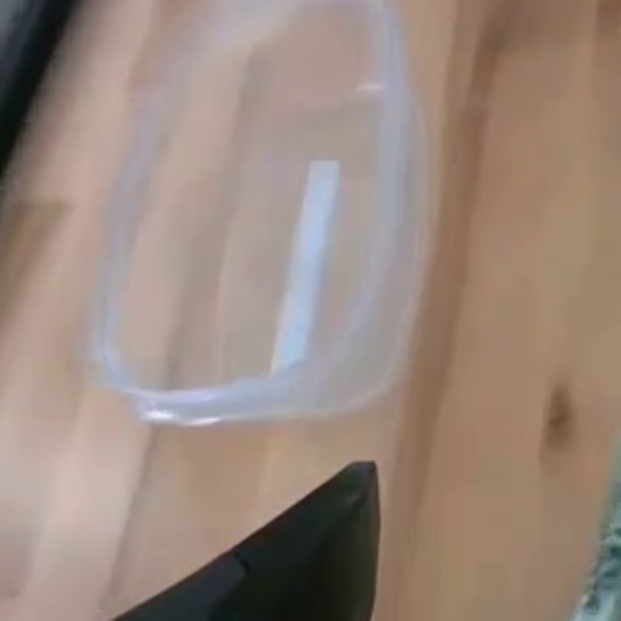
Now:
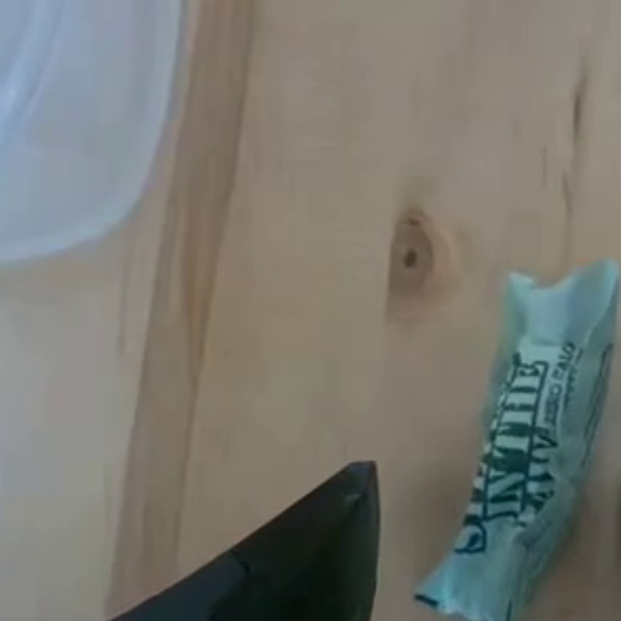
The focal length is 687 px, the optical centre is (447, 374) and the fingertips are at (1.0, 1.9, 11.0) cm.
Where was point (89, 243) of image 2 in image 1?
[363, 405]
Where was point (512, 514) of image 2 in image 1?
[615, 584]
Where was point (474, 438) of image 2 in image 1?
[592, 538]
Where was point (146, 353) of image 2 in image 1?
[391, 478]
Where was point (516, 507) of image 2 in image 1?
[618, 580]
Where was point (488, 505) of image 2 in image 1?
[600, 579]
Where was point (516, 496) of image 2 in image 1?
[618, 573]
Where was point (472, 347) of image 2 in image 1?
[592, 482]
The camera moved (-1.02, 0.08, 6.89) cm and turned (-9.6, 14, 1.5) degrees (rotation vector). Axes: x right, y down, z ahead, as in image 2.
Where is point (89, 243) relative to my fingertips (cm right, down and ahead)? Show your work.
Same point in image 1: (363, 405)
Lens distortion: small
Without the rotation = (363, 405) rotated by (9.6, -14, -1.5) degrees = (181, 292)
Disparity in x = 181 - 89 = 92 px
Pixels from centre = 181 - 447 = -266 px
Depth = (focal length × move right - pixels from centre × move ahead) / disparity = (687 × (-1.02) - (-266) × 6.89) / 92 = (-700.74 - (-1832.74)) / 92 = 1132 / 92 = 12.3 cm
Right of the camera = (x - centre x) × depth / focal length = (89 - 447) × 12.3 / 687 = -6.4 cm
Down from the camera = (y - centre y) × depth / focal length = (243 - 374) × 12.3 / 687 = -2.3 cm
From the fingertips = (right, down, depth) - fingertips = (-6.4, -2.3, 12.3) - (1.0, 1.9, 11.0) = (-7.4, -4.2, 1.3) cm
If I closed now, would that point be between the fingertips? no
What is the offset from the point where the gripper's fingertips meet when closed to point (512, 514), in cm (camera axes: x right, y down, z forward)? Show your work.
Same point in image 1: (615, 584)
Lens distortion: small
Without the rotation = (615, 584) rotated by (9.6, -14, -1.5) degrees = (444, 457)
Disparity in x = 444 - 512 = -68 px
Pixels from centre = 444 - 447 = -3 px
Depth = (focal length × move right - pixels from centre × move ahead) / disparity = (687 × (-1.02) - (-3) × 6.89) / (-68) = (-700.74 - (-20.67)) / (-68) = -680.07 / (-68) = 10.0 cm
Right of the camera = (x - centre x) × depth / focal length = (512 - 447) × 10.0 / 687 = 0.9 cm
Down from the camera = (y - centre y) × depth / focal length = (514 - 374) × 10.0 / 687 = 2.0 cm
From the fingertips = (right, down, depth) - fingertips = (0.9, 2.0, 10.0) - (1.0, 1.9, 11.0) = (-0.1, 0.1, -1.0) cm
If I closed now, would that point be between the fingertips? yes
